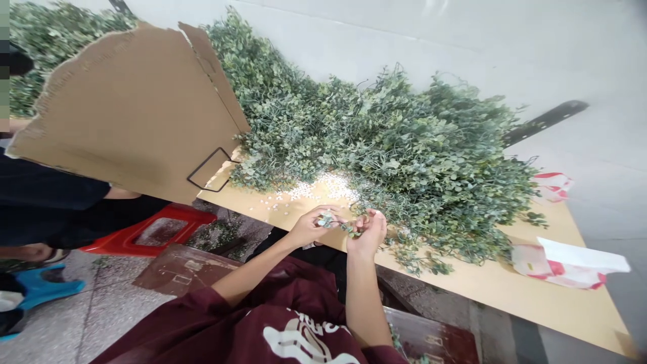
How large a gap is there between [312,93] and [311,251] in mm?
727

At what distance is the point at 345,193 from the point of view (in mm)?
499

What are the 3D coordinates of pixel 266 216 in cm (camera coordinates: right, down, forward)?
(-13.6, 12.5, 44.0)

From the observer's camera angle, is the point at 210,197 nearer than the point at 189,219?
Yes

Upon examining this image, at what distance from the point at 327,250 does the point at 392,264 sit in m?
0.22

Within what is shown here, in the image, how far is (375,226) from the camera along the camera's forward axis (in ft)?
1.12

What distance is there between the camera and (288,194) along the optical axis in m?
0.48

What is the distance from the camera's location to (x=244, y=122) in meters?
0.49

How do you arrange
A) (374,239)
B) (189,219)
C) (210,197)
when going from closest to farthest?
1. (374,239)
2. (210,197)
3. (189,219)

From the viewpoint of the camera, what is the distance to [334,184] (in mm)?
518

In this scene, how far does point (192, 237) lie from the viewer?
3.625 feet

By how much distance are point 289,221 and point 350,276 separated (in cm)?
21.5

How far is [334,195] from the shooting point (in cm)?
49.4

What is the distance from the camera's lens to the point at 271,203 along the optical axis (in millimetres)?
462

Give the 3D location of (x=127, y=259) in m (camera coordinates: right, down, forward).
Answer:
(-1.213, 0.654, 1.027)

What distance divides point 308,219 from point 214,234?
109.7 cm

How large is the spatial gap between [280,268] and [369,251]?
0.973 feet

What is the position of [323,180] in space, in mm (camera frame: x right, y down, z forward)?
(23, -7, 520)

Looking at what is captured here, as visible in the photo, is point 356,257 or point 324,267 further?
point 324,267

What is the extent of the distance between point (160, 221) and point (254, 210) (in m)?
1.27

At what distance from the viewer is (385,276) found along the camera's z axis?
102.3 cm

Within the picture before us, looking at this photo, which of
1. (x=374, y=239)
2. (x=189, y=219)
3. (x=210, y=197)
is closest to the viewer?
(x=374, y=239)
